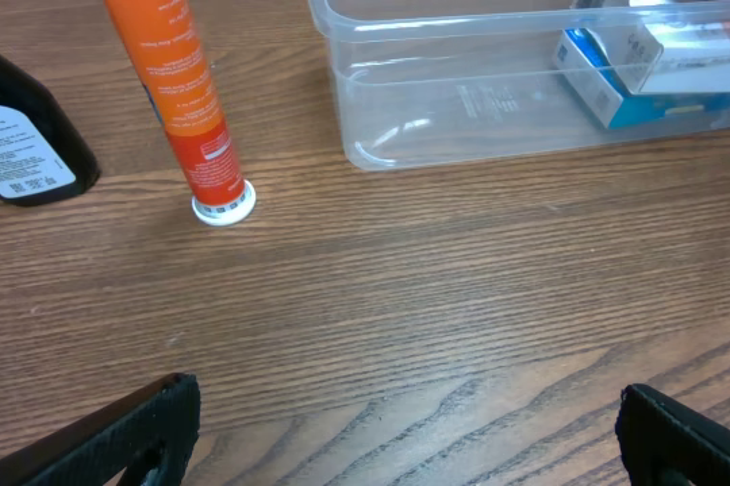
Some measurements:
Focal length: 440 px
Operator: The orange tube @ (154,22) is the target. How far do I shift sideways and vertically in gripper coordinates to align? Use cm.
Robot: 8.9 left, 7.5 up
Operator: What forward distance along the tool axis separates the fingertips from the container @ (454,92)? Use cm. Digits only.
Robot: 17.0
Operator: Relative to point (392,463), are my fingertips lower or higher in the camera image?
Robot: higher
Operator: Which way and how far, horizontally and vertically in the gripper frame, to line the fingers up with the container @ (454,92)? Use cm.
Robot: 2.5 right, 4.3 up
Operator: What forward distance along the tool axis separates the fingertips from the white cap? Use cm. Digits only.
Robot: 14.9
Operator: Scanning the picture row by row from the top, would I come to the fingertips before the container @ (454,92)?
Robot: no
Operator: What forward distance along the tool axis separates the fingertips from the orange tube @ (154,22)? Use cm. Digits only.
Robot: 10.3
